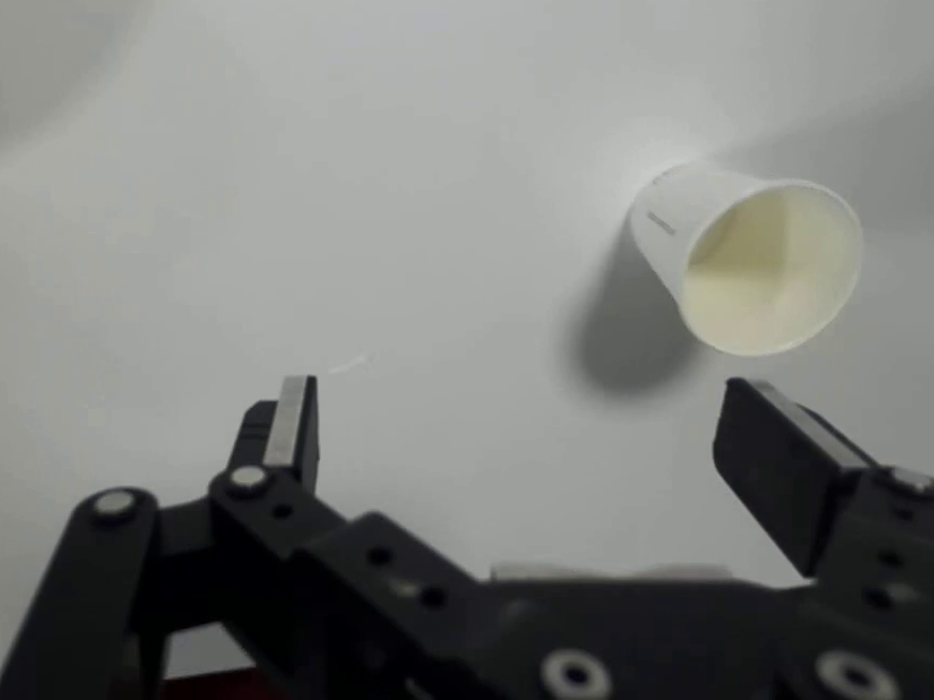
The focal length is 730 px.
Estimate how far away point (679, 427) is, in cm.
44.9
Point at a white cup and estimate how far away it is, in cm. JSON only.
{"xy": [749, 242], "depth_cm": 37.6}
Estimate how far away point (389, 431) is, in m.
0.440
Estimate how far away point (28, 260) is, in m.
0.387
